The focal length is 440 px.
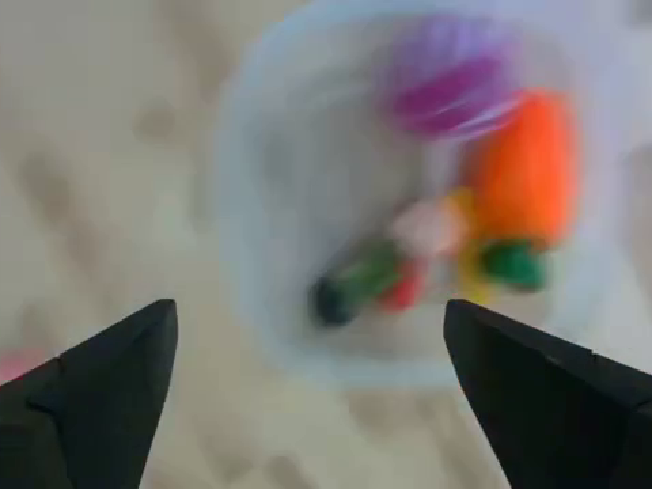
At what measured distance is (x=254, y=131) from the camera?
0.219m

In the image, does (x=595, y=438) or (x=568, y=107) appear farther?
(x=568, y=107)

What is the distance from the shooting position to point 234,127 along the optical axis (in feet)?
0.715

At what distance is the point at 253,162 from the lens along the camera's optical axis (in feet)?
0.731

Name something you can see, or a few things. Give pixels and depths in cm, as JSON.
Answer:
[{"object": "purple ball", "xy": [455, 68], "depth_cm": 21.3}, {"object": "orange carrot", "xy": [524, 160], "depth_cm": 20.9}, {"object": "tupperware", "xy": [413, 186], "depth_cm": 23.3}]

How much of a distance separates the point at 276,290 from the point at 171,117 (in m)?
0.104

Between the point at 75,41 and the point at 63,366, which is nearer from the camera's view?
the point at 63,366

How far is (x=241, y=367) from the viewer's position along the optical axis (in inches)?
9.73

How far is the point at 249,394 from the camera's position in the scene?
25.2 cm

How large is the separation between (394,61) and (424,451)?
8.70 inches

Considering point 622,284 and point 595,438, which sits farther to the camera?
point 622,284

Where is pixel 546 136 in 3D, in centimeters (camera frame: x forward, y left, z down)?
(20.7, -9.8, -4.8)

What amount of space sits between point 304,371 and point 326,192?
10.2 cm

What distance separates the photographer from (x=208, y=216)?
226 millimetres

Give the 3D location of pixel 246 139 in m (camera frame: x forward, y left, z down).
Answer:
(0.220, 0.040, -0.053)

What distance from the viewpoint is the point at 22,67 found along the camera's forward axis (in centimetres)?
20.0

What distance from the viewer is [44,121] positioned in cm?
20.7

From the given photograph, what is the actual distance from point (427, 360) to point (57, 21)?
0.847 feet
